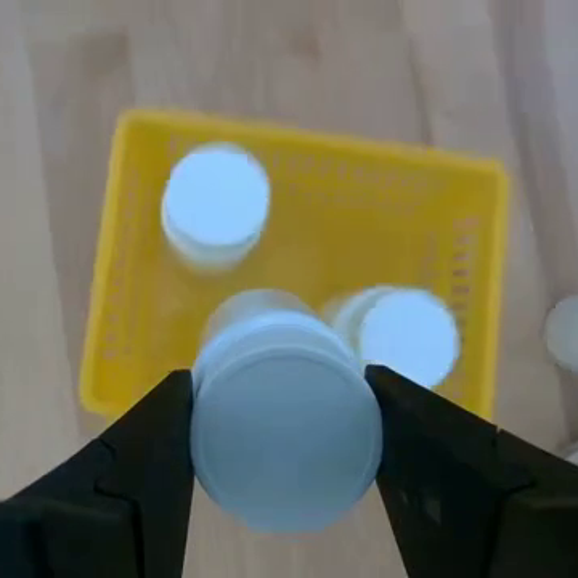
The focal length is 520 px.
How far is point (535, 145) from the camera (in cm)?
26.2
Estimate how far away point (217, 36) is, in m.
0.255
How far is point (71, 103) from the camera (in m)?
0.247
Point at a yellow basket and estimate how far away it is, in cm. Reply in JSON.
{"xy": [387, 215], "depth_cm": 23.7}
